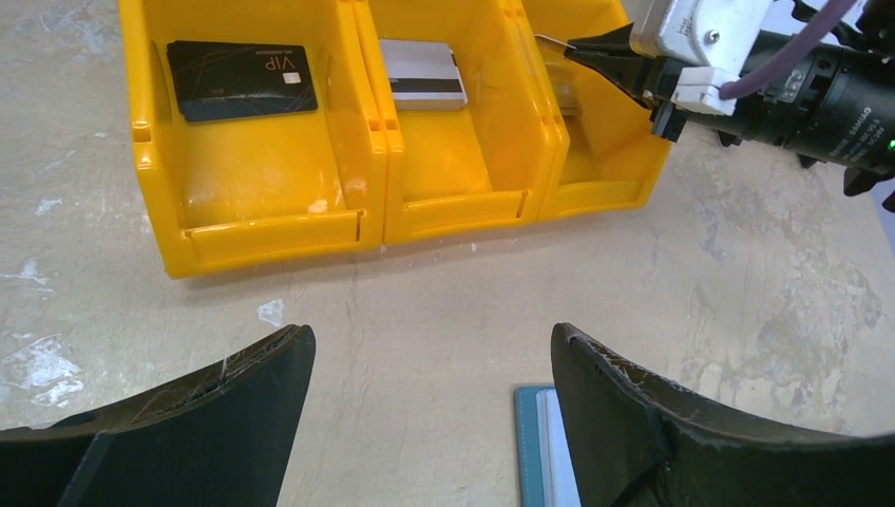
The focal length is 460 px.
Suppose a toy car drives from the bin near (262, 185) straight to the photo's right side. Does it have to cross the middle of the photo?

Yes.

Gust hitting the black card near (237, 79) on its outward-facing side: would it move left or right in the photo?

Right.

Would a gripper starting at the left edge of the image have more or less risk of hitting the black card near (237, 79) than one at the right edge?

More.

